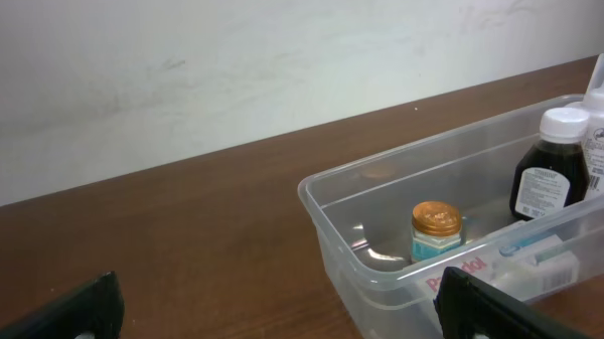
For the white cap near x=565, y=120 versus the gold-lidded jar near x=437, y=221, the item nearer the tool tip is the gold-lidded jar.
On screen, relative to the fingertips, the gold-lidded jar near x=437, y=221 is higher.
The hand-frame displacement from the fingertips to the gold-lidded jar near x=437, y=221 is 13.3 cm right, 9.1 cm down and 16.2 cm forward.
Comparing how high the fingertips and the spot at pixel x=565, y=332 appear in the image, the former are higher.
